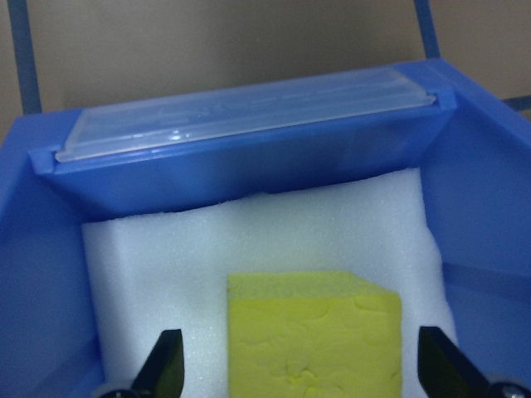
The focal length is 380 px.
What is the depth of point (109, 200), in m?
0.171
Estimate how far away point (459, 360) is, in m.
0.116
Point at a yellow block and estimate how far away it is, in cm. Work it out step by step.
Pixel: (314, 335)
Endpoints: (229, 334), (400, 334)
Span in the image = 400 - 229 = 171 px
True span ≈ 5.8 cm
Distance from the camera = focal length × true span / span in the image = 380 × 5.8 / 171 = 12.9 cm
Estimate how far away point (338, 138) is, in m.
0.168
